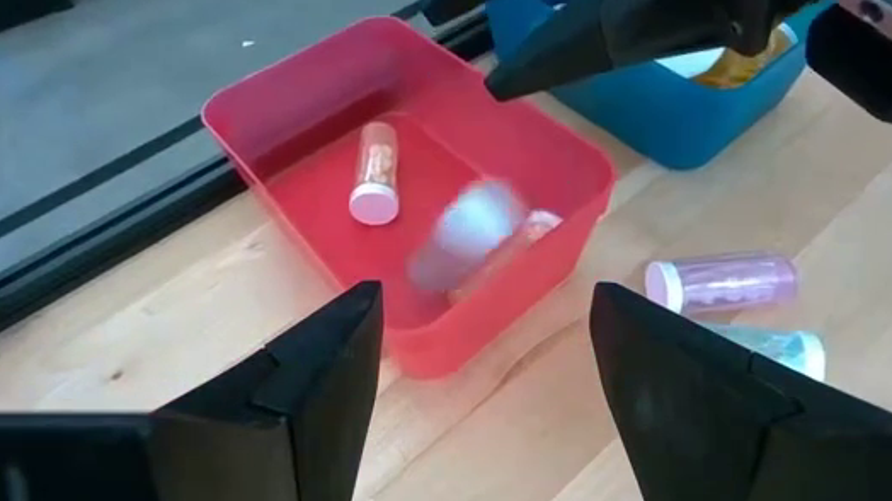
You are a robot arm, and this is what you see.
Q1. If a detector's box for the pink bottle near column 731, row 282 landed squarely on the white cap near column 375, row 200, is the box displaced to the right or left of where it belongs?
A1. left

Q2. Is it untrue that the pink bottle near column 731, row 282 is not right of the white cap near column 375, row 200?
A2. yes

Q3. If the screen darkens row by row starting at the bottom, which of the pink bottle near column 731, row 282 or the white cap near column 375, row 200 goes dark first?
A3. the pink bottle

